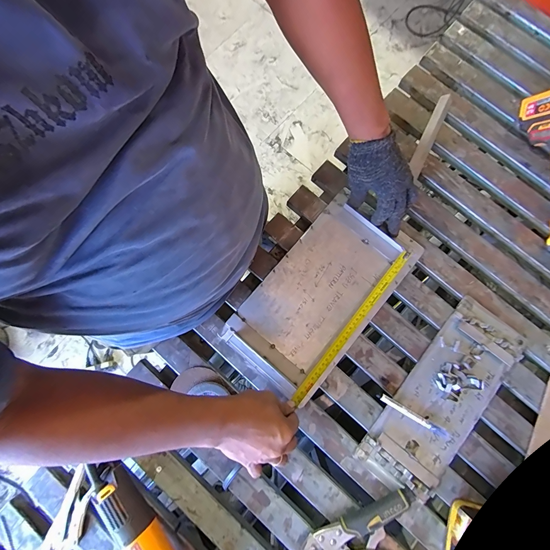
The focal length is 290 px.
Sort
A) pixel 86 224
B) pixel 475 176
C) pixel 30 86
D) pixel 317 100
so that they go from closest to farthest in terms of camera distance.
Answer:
pixel 30 86 < pixel 86 224 < pixel 475 176 < pixel 317 100

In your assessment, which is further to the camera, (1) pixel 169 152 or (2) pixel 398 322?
(2) pixel 398 322

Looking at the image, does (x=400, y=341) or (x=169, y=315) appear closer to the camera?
(x=169, y=315)

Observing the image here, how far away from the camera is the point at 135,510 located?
0.447 m

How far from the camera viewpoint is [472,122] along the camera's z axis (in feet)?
1.976

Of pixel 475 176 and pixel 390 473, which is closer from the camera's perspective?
pixel 390 473

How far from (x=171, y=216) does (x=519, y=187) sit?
26.46 inches

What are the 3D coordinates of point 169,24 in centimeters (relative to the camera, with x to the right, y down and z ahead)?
(-7.5, -17.8, 20.4)

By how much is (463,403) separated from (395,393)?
0.116 m

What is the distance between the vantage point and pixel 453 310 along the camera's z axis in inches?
20.92

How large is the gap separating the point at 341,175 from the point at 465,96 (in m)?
0.338

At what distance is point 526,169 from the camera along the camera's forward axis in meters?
0.589

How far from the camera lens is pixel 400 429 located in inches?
19.44

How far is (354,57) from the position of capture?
383 millimetres

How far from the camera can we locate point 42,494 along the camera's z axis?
47.9cm

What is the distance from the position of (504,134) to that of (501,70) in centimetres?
15.5

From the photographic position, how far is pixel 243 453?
15.44 inches

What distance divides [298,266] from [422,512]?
1.515 ft

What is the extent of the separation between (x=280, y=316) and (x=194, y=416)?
23.1 cm

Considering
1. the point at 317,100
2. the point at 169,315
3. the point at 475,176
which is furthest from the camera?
the point at 317,100

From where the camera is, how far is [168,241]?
273 mm

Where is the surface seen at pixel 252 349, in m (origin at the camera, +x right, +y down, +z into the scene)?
(-0.041, 0.134, 0.517)

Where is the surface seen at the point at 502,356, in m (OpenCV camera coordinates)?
(0.401, 0.143, 0.507)
